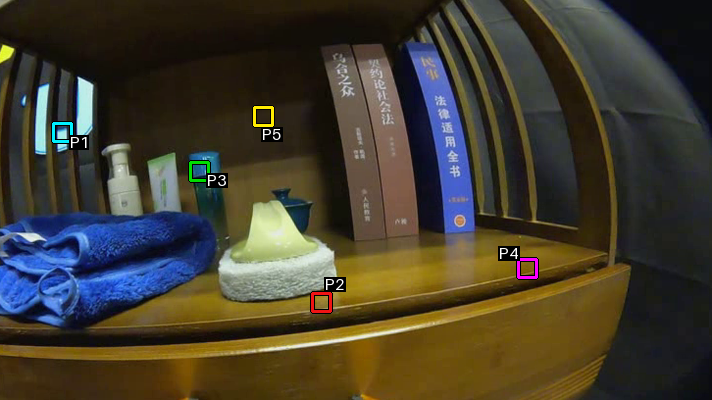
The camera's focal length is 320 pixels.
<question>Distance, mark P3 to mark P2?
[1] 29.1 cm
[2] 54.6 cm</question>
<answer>[1]</answer>
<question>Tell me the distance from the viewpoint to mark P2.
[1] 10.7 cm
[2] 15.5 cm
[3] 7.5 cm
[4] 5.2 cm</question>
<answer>[2]</answer>
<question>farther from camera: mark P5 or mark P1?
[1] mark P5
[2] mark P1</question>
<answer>[1]</answer>
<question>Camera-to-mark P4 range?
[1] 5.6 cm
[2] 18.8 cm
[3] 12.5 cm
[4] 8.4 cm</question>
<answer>[2]</answer>
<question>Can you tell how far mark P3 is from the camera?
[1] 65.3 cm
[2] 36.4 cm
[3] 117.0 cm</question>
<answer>[2]</answer>
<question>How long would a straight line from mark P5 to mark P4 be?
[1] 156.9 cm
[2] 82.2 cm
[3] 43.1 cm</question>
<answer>[3]</answer>
